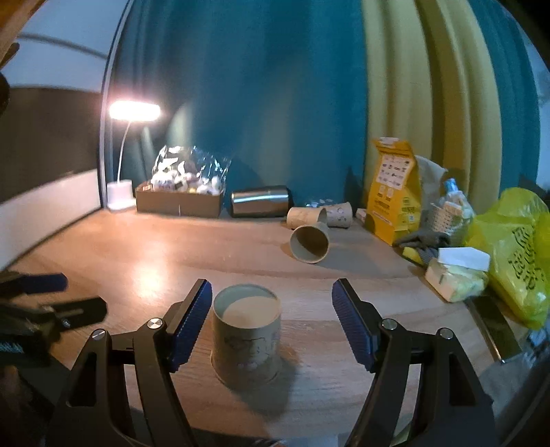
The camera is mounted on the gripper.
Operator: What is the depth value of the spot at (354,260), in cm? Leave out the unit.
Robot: 39.8
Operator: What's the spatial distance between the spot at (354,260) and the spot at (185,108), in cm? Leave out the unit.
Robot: 61.0
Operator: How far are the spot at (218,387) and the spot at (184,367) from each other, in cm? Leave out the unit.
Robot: 4.0
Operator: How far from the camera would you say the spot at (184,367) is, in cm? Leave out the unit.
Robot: 16.0
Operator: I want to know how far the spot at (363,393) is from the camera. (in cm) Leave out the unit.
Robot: 14.1
